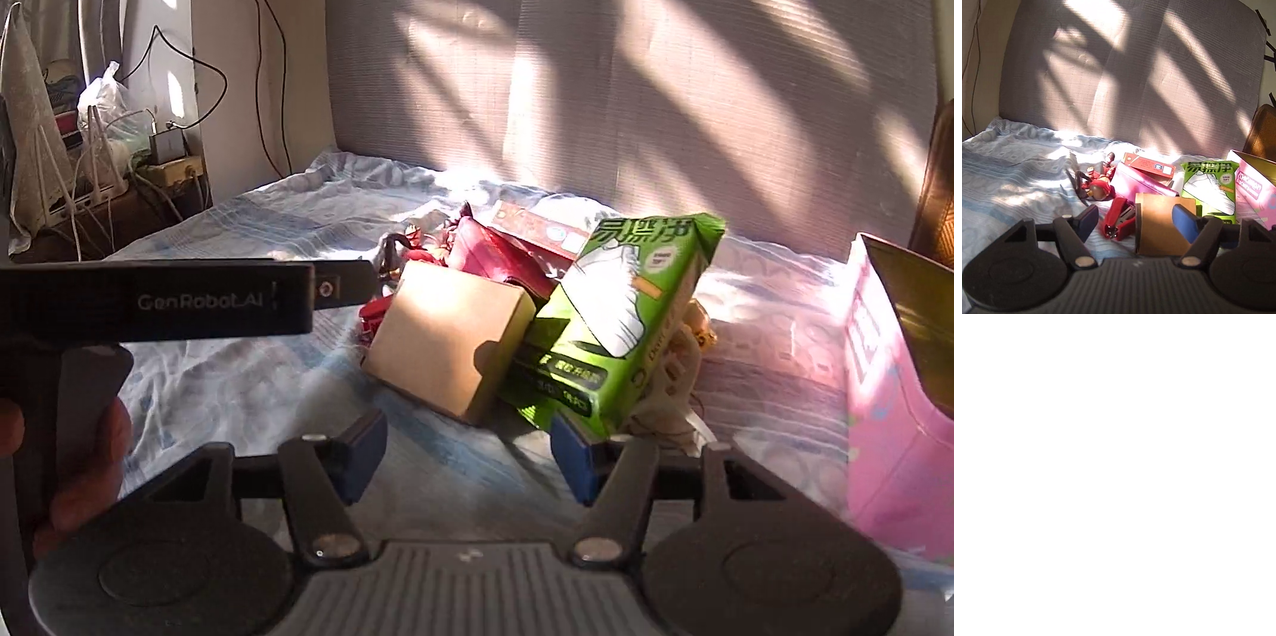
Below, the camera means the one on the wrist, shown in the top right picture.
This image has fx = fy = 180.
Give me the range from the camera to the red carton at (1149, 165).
Close to 28.6 cm.
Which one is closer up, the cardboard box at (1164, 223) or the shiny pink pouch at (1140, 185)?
That's the cardboard box.
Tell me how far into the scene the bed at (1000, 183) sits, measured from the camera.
It's 22.2 cm away.
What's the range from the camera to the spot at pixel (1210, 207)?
Its depth is about 20.0 cm.
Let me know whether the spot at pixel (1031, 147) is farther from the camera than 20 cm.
Yes
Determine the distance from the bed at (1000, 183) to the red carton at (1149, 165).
23.4 cm
